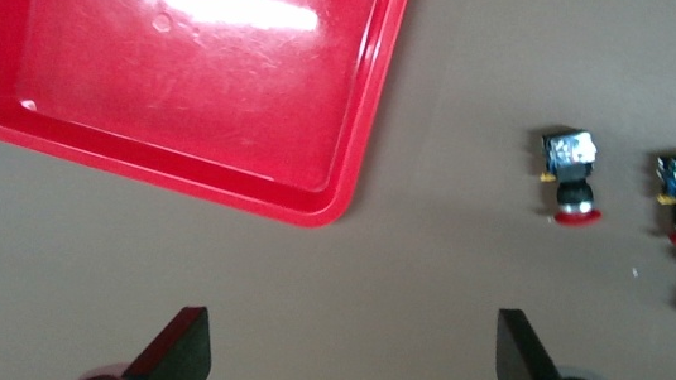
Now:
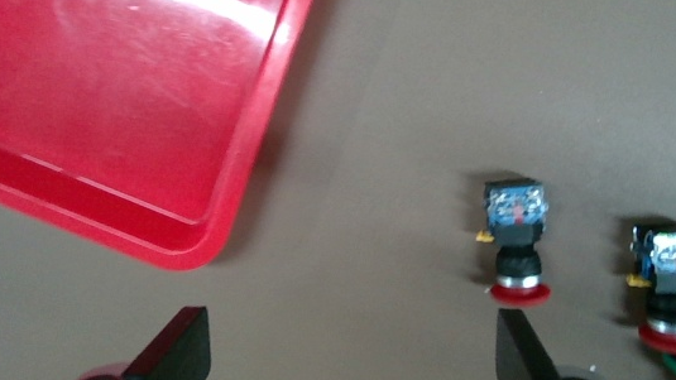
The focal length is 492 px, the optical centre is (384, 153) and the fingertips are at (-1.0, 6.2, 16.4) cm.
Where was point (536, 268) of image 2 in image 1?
[589, 196]
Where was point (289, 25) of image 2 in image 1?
[390, 31]
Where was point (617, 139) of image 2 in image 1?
[642, 92]
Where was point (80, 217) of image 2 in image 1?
[232, 194]
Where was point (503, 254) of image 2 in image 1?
[563, 188]
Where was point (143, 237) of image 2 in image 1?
[283, 205]
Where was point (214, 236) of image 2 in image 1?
[340, 199]
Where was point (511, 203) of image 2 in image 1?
[567, 148]
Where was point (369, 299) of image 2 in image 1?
[459, 236]
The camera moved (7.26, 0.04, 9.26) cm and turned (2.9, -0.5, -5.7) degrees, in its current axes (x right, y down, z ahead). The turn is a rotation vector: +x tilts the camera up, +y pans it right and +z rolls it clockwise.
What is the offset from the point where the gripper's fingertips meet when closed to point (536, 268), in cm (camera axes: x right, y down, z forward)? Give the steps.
Match in image 1: (589, 196)
Lens distortion: small
With the camera's turn undone = (589, 196) rotated by (-2.9, 0.5, 5.7) degrees = (589, 242)
Parallax in x = 589 - 536 = 53 px
Pixels from centre = 589 - 384 = 205 px
Depth = (focal length * move right - pixels from centre * move ahead) / parallax = (492 * 7.26 - 205 * 9.26) / 53 = (3571.92 - 1898.3) / 53 = 1673.62 / 53 = 31.6 cm
Right of the camera = (x - centre x) * depth / focal length = (536 - 384) * 31.6 / 492 = 9.8 cm
Down from the camera = (y - centre y) * depth / focal length = (268 - 153) * 31.6 / 492 = 7.4 cm
Offset = (right, down, depth) - fingertips = (9.8, 7.4, 31.6) - (-1.0, 6.2, 16.4) = (10.8, 1.2, 15.2) cm
If I closed now, would that point be between the fingertips? no
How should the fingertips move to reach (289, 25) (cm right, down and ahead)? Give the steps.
Match in image 1: (390, 31)
Lens distortion: small
With the camera's turn undone = (390, 31) rotated by (-2.9, 0.5, 5.7) degrees = (405, 58)
Parallax in x = 405 - 289 = 116 px
Pixels from centre = 405 - 384 = 21 px
Depth = (focal length * move right - pixels from centre * move ahead) / parallax = (492 * 7.26 - 21 * 9.26) / 116 = (3571.92 - 194.46) / 116 = 3377.46 / 116 = 29.1 cm
Right of the camera = (x - centre x) * depth / focal length = (289 - 384) * 29.1 / 492 = -5.6 cm
Down from the camera = (y - centre y) * depth / focal length = (25 - 153) * 29.1 / 492 = -7.6 cm
Offset = (right, down, depth) - fingertips = (-5.6, -7.6, 29.1) - (-1.0, 6.2, 16.4) = (-4.6, -13.8, 12.7) cm
If I closed now, would that point be between the fingertips? no
